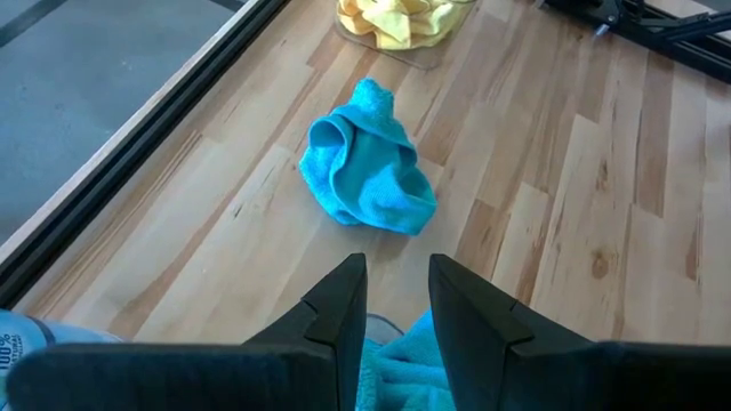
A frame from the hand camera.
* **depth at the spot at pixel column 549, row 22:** 56.7 cm
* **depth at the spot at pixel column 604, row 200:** 44.1 cm
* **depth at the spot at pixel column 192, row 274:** 33.0 cm
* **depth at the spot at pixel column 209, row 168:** 37.5 cm
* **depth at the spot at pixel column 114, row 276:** 31.9 cm
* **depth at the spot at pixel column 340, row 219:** 35.6 cm
